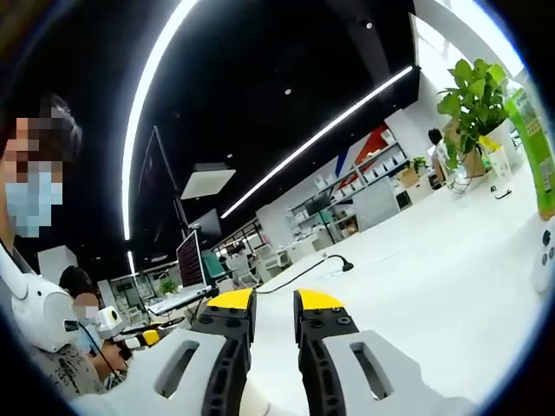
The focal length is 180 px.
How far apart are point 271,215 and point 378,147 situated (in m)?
3.69

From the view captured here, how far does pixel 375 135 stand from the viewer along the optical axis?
4237 mm

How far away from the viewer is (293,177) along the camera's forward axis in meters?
5.46

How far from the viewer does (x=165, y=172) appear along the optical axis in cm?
66.9

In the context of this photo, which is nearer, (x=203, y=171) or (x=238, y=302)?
(x=238, y=302)

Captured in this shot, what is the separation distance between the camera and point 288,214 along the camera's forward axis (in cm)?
546.8

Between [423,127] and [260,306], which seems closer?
[260,306]

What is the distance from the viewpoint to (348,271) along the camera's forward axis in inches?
19.18

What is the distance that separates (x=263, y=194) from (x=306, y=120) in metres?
2.70

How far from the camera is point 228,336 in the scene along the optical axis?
60mm

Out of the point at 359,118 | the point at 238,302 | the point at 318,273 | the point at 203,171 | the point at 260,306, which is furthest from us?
the point at 359,118

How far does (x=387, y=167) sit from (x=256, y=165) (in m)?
3.33

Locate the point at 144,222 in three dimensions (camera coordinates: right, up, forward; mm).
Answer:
(-3299, -368, 3714)

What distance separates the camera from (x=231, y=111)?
7.940 ft

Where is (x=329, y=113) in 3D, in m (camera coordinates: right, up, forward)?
(1.120, 1.997, 3.375)

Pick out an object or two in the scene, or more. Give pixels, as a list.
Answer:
- potted green plant (476, 100)

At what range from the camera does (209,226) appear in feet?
6.79

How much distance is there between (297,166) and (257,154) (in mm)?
1667
